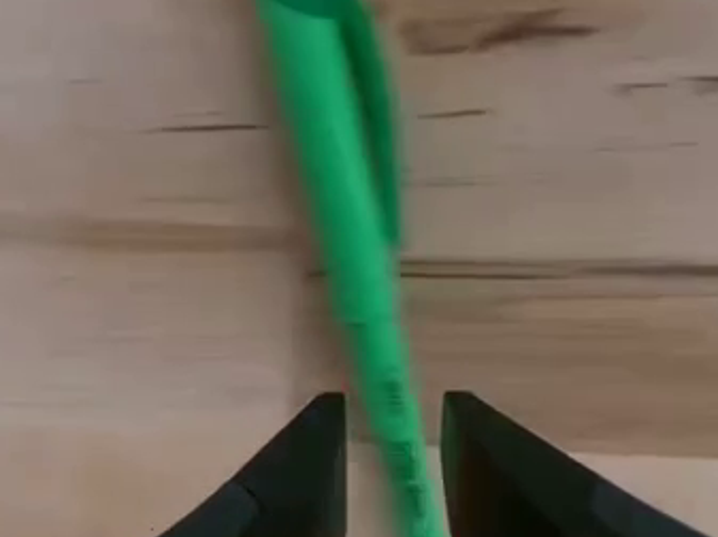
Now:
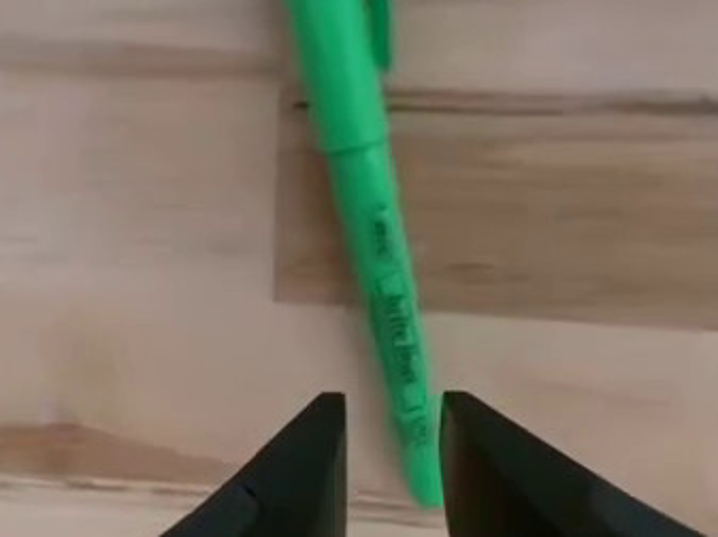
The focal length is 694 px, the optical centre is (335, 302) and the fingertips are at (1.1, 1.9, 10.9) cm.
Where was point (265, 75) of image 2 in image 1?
[284, 248]
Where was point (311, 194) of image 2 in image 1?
[325, 349]
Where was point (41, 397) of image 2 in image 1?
[65, 529]
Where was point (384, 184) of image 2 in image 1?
[395, 349]
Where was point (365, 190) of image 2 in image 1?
[377, 352]
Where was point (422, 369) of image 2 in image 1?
[431, 504]
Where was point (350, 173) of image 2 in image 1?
[363, 335]
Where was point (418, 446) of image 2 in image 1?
out of view
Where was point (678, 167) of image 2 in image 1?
[664, 320]
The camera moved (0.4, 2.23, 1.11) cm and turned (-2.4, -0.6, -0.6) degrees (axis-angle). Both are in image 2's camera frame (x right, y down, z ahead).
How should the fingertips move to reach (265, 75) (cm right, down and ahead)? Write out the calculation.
In image 1: (284, 248)
Lens distortion: small
Without the rotation = (284, 248) rotated by (2.4, 0.6, 0.6) degrees = (292, 218)
Parallax in y = 218 - 75 = 143 px
Pixels from centre = 218 - 302 = -84 px
Depth = (focal length * move down - pixels from centre * move ahead) / parallax = (694 * 2.23 - (-84) * 1.11) / 143 = (1547.62 - (-93.24)) / 143 = 1640.86 / 143 = 11.5 cm
Right of the camera = (x - centre x) * depth / focal length = (265 - 335) * 11.5 / 694 = -1.2 cm
Down from the camera = (y - centre y) * depth / focal length = (75 - 302) * 11.5 / 694 = -3.8 cm
Offset = (right, down, depth) - fingertips = (-1.2, -3.8, 11.5) - (1.1, 1.9, 10.9) = (-2.3, -5.7, 0.6) cm
Would closing now pinch that exact spot? no
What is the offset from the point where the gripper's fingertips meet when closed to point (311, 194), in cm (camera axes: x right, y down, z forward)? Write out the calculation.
In image 1: (325, 349)
Lens distortion: small
Without the rotation = (325, 349) rotated by (2.4, 0.6, 0.6) degrees = (332, 320)
Parallax in y = 320 - 194 = 126 px
Pixels from centre = 320 - 302 = 18 px
Depth = (focal length * move down - pixels from centre * move ahead) / parallax = (694 * 2.23 - 18 * 1.11) / 126 = (1547.62 - 19.98) / 126 = 1527.64 / 126 = 12.1 cm
Right of the camera = (x - centre x) * depth / focal length = (311 - 335) * 12.1 / 694 = -0.4 cm
Down from the camera = (y - centre y) * depth / focal length = (194 - 302) * 12.1 / 694 = -1.9 cm
Offset = (right, down, depth) - fingertips = (-0.4, -1.9, 12.1) - (1.1, 1.9, 10.9) = (-1.5, -3.8, 1.2) cm
Would closing now pinch that exact spot? no
